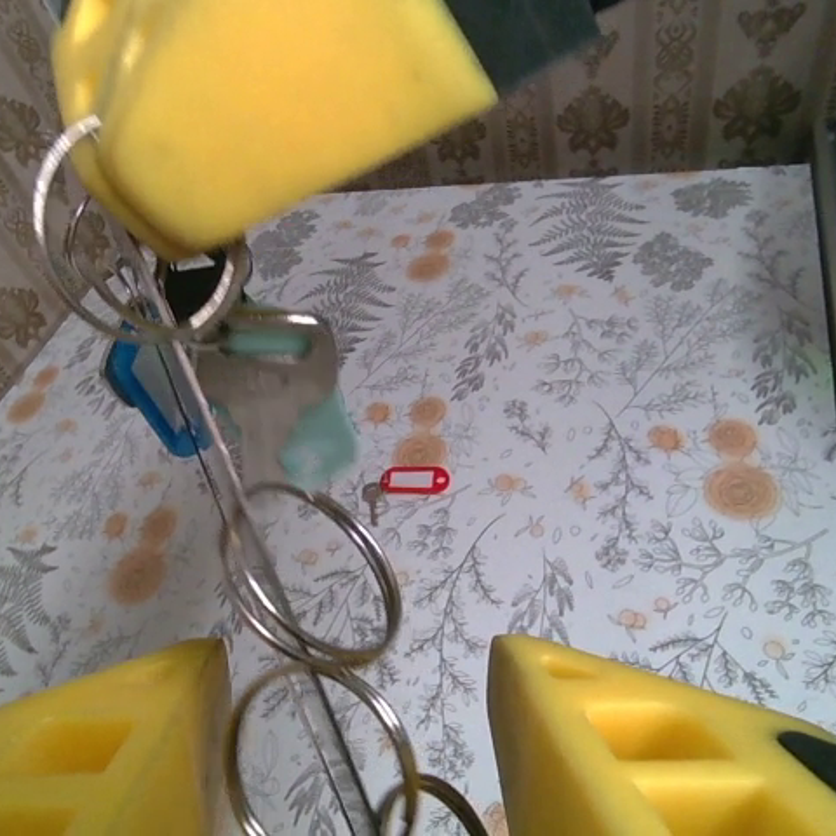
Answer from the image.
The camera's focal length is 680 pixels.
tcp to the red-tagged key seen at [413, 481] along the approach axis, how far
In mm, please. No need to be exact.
Something like 335 millimeters.
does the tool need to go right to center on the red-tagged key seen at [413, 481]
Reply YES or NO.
YES
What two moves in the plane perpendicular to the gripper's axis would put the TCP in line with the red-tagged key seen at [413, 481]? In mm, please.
It's 44 millimeters right and 172 millimeters down in the gripper's frame.
